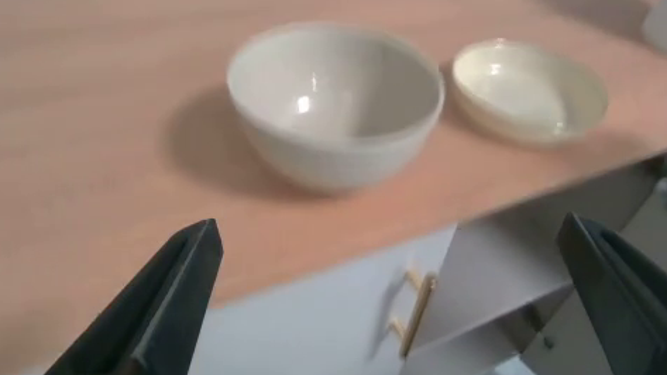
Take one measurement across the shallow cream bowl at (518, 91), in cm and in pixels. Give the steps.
Real size ~ 14.4 cm
Edges: (453, 66), (599, 122)
Size in pixels = sqrt((599 - 453)**2 + (122 - 66)**2) = 156 px
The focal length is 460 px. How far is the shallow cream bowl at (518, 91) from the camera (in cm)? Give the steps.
Distance = focal length * real size / size in pixels = 460 * 14.4 / 156 = 42.5 cm
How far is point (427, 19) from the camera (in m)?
0.533
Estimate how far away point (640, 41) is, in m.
0.595
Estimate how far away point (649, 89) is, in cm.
51.5
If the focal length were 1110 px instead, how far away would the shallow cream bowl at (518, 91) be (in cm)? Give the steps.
Distance = focal length * real size / size in pixels = 1110 * 14.4 / 156 = 102.5 cm
